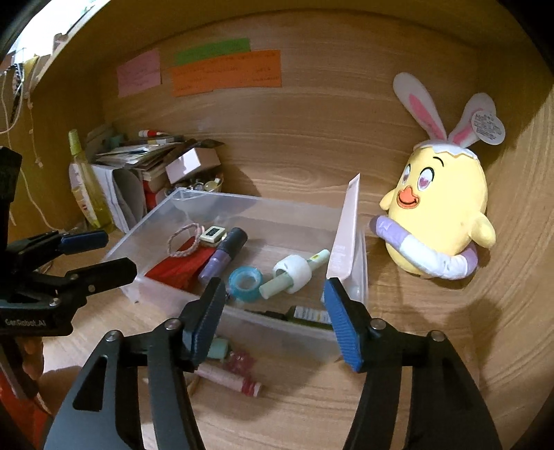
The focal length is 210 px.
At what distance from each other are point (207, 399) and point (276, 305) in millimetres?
128

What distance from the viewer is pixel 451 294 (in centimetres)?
21.6

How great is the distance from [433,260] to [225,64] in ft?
1.316

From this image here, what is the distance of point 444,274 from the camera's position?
166mm

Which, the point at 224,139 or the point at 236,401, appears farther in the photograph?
the point at 224,139

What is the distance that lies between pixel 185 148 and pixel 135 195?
0.396 feet

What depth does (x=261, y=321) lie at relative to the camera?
140 mm

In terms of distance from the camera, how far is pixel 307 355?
0.172 metres

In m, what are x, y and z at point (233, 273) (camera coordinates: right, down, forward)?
(-0.046, 0.050, 0.242)

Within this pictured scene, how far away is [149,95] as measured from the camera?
1.063 ft

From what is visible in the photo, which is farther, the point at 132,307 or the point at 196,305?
the point at 132,307

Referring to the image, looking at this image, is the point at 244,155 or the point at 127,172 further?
the point at 244,155

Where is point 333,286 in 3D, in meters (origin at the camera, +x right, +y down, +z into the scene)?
(0.030, 0.028, 0.102)

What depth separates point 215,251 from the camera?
0.266 meters

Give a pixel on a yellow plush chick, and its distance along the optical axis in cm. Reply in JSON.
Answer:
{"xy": [440, 222], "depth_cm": 17.9}

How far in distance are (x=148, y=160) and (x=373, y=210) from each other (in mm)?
400

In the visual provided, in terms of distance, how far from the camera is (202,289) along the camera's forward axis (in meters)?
0.244

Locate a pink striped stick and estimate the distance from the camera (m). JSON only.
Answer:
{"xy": [229, 379], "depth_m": 0.149}

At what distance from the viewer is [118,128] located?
1.263 feet
